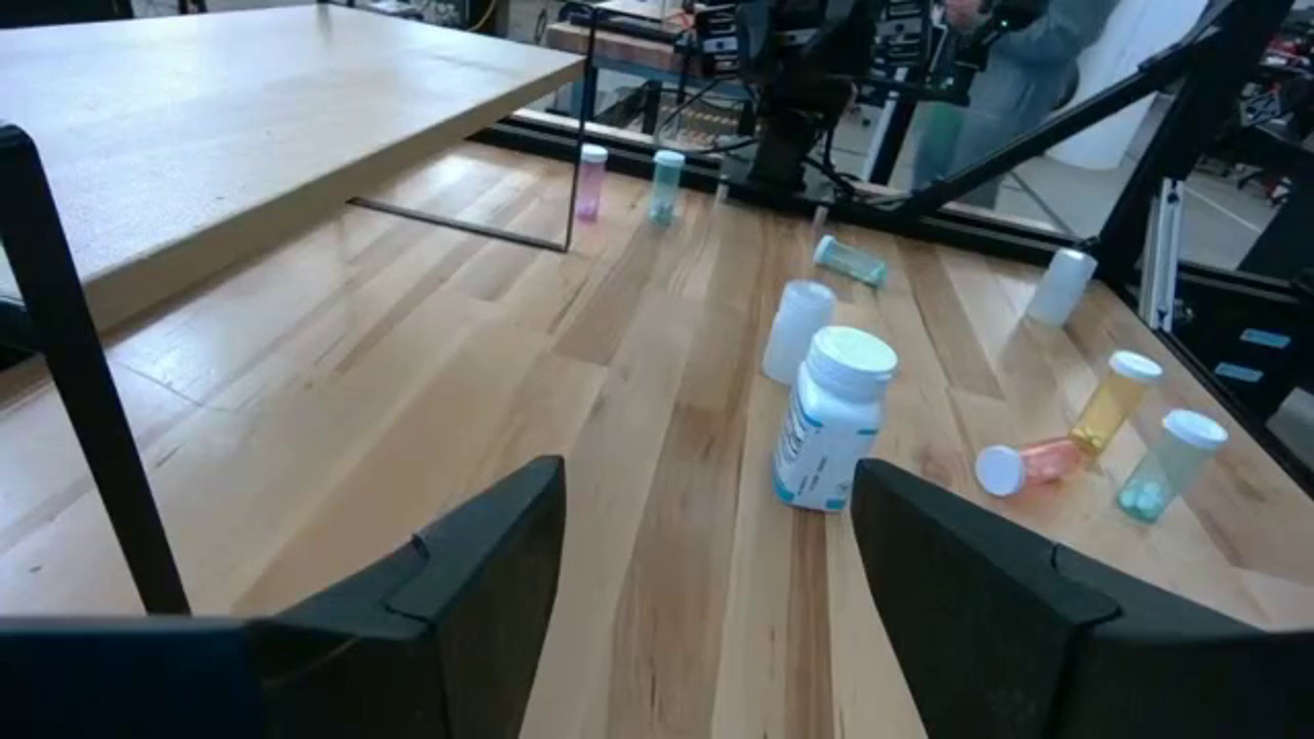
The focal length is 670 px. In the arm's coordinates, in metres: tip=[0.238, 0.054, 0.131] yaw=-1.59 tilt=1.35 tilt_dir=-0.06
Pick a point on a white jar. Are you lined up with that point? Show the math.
White jar: pixel (846, 372)
Spot straight below the gripper: below the picture
Error right in the picture ~ 0.084 m
Error up in the picture ~ 0.166 m
Picture right, in the arm's axes = (cos(yaw), sin(yaw)) = (cos(-1.59), sin(-1.59)) = (-0.019, -1.000)
Picture up, in the arm's axes = (-sin(yaw), cos(yaw)) = (1.000, -0.019)
Move = error right * picture right + error up * picture up = 0.084 * (-0.019, -1.000) + 0.166 * (1.000, -0.019) = (0.164, -0.087) m
New position = tip + move = (0.238, 0.054) + (0.164, -0.087) = (0.402, -0.033) m
Distance to move = sqrt(0.164**2 + (-0.087)**2) = 0.186 m
Lined up (within 0.02 m)? 0.186 >= 0.02, so no
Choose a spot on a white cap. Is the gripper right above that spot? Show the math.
White cap: pixel (1193, 428)
Spot straight below the gripper: below the picture
Error right in the picture ~ 0.284 m
Error up in the picture ~ 0.191 m
Picture right, in the arm's axes = (cos(yaw), sin(yaw)) = (cos(-1.59), sin(-1.59)) = (-0.019, -1.000)
Picture up, in the arm's axes = (-sin(yaw), cos(yaw)) = (1.000, -0.019)
Move = error right * picture right + error up * picture up = 0.284 * (-0.019, -1.000) + 0.191 * (1.000, -0.019) = (0.186, -0.288) m
New position = tip + move = (0.238, 0.054) + (0.186, -0.288) = (0.424, -0.234) m
Distance to move = sqrt(0.186**2 + (-0.288)**2) = 0.343 m
Lined up (within 0.02 m)? 0.343 >= 0.02, so no
